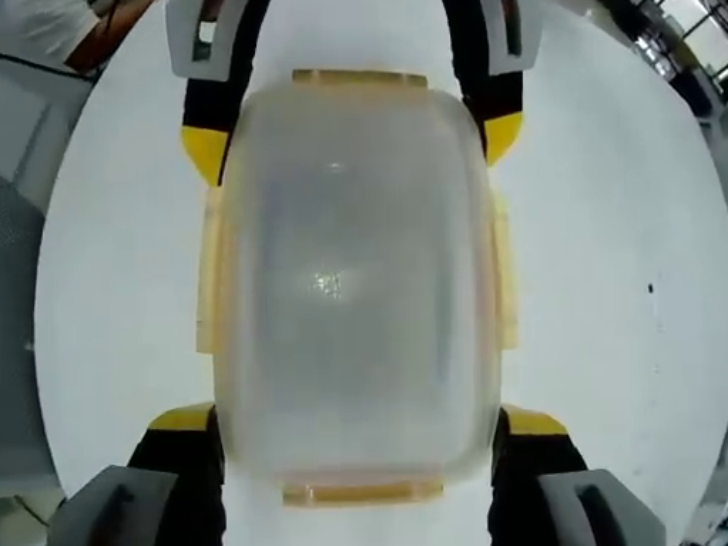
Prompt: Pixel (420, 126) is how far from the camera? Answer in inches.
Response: It's roughly 4.7 in from the lens.

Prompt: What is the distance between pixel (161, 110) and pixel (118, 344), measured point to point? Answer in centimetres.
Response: ~18.9 cm

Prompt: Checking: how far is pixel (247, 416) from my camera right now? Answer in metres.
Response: Pixel (247, 416) sits about 0.094 m away.

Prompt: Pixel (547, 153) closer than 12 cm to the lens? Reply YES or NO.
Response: NO.

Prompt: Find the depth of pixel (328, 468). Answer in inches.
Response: It's roughly 3.7 in from the lens.

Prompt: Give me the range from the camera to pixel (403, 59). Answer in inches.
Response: Somewhere near 8.2 in.

